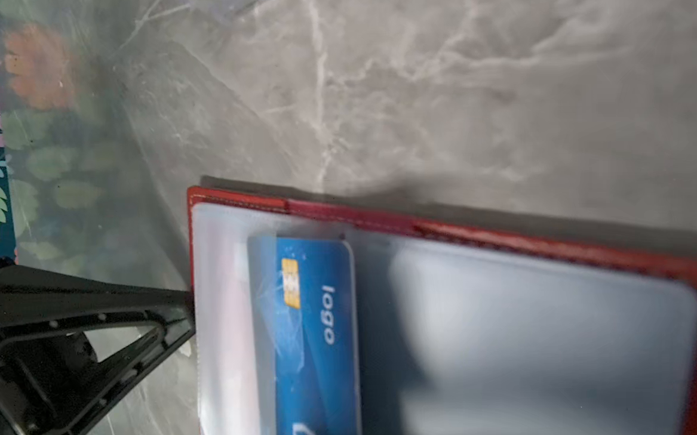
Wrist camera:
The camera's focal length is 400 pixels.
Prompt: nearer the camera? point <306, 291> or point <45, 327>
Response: point <306, 291>

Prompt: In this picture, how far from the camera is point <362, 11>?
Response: 3.8 inches

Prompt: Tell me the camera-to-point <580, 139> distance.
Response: 2.7 inches

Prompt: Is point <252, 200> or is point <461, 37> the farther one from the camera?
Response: point <252, 200>

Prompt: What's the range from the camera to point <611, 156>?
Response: 2.6 inches

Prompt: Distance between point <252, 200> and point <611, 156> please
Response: 3.7 inches

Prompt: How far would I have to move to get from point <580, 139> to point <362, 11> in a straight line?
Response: 2.1 inches

